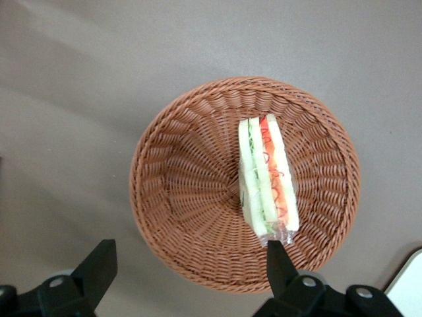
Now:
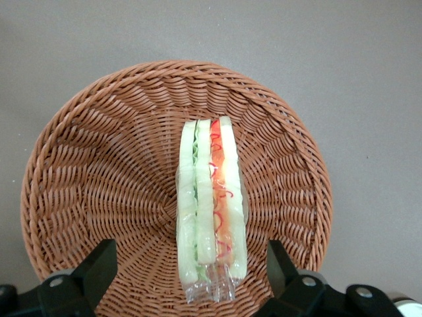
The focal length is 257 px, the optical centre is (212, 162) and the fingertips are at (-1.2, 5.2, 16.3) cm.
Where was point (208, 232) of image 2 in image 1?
[271, 201]
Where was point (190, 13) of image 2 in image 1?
[234, 31]
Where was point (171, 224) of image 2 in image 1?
[233, 199]
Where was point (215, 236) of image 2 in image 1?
[275, 204]
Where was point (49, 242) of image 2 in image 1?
[149, 217]
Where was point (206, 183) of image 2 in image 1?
[263, 168]
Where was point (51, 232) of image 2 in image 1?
[150, 210]
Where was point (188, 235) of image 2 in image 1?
[257, 204]
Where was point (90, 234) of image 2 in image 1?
[172, 210]
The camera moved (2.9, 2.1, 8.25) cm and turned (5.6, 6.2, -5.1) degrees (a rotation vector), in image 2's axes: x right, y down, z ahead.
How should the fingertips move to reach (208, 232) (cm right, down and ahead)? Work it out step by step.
Match in image 1: (271, 201)
Lens distortion: small
With the camera's turn undone = (271, 201) rotated by (-5.6, -6.2, 5.1) degrees = (238, 230)
Disparity in x = 238 − 208 = 30 px
Pixels from centre = 238 − 212 = 26 px
Depth = (focal length × move right − pixels from centre × move ahead) ÷ disparity = (257 × 2.9 − 26 × 8.25) ÷ 30 = (745.3 − 214.5) ÷ 30 = 530.8 ÷ 30 = 17.7 cm
Right of the camera = (x − centre x) × depth ÷ focal length = (208 − 212) × 17.7 ÷ 257 = -0.3 cm
Down from the camera = (y − centre y) × depth ÷ focal length = (232 − 162) × 17.7 ÷ 257 = 4.8 cm
Offset = (right, down, depth) − fingertips = (-0.3, 4.8, 17.7) − (-1.2, 5.2, 16.3) = (0.9, -0.4, 1.4) cm
Would closing now pinch that exact spot? maybe
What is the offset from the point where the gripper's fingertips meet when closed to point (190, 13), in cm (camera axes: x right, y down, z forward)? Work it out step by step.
Match in image 1: (234, 31)
Lens distortion: small
With the camera's turn undone = (234, 31) rotated by (-5.6, -6.2, 5.1) degrees = (216, 63)
Disparity in y = 63 − 13 = 50 px
Pixels from centre = 63 − 162 = -99 px
Depth = (focal length × move down − pixels from centre × move ahead) ÷ disparity = (257 × 2.1 − (-99) × 8.25) ÷ 50 = (539.7 − (-816.75)) ÷ 50 = 1356.45 ÷ 50 = 27.1 cm
Right of the camera = (x − centre x) × depth ÷ focal length = (190 − 212) × 27.1 ÷ 257 = -2.3 cm
Down from the camera = (y − centre y) × depth ÷ focal length = (13 − 162) × 27.1 ÷ 257 = -15.7 cm
Offset = (right, down, depth) − fingertips = (-2.3, -15.7, 27.1) − (-1.2, 5.2, 16.3) = (-1.1, -20.9, 10.8) cm
Would closing now pinch that exact spot? no
